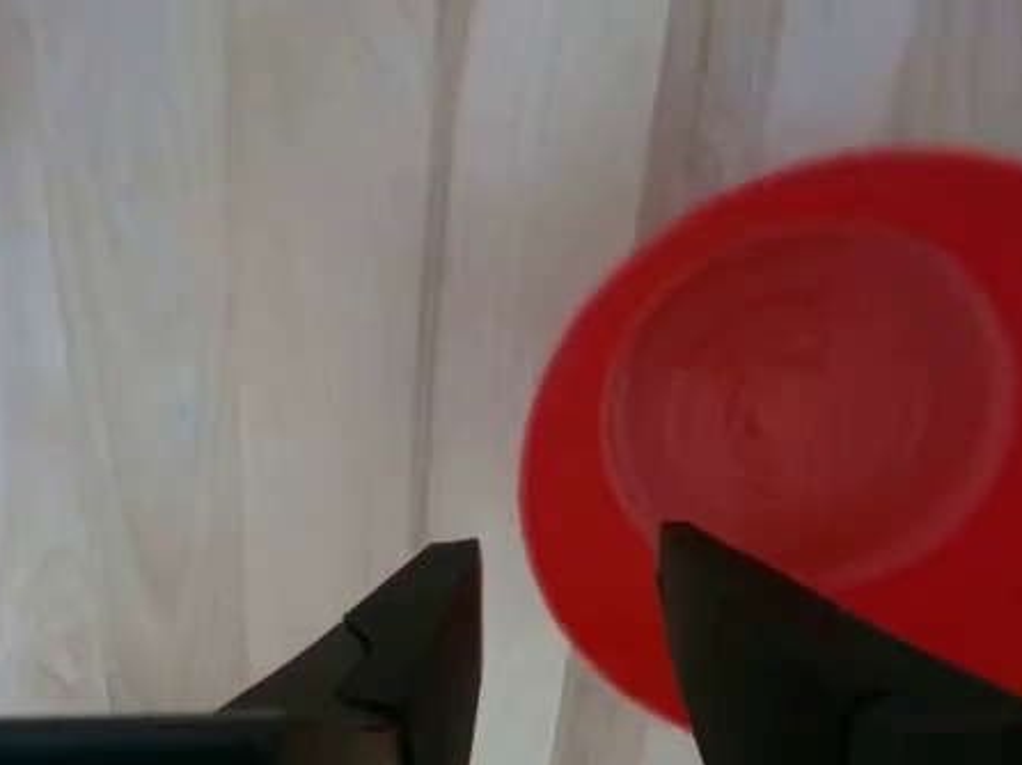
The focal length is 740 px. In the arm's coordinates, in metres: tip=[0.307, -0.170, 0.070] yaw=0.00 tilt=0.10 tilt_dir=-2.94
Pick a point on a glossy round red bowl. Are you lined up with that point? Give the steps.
Glossy round red bowl: pixel (853, 436)
Spot straight below the gripper: (567, 408)
Offset right in the image ≈ 0.063 m
Offset up in the image ≈ -0.005 m
Image right, in the arm's axes = (cos(yaw), sin(yaw)) = (cos(0.00), sin(0.00)) = (1.000, 0.000)
Image up, in the arm's axes = (-sin(yaw), cos(yaw)) = (0.000, 1.000)
Move = offset right × image right + offset up × image up = 0.063 × (1.000, 0.000) + (-0.005) × (0.000, 1.000) = (0.063, -0.005) m
Target = tip + move = (0.307, -0.170) + (0.063, -0.005) = (0.370, -0.175) m
Length of the move = √(0.063² + (-0.005)²) = 0.063 m
Lined up (within 0.02 m)? 0.063 ≥ 0.02, so no
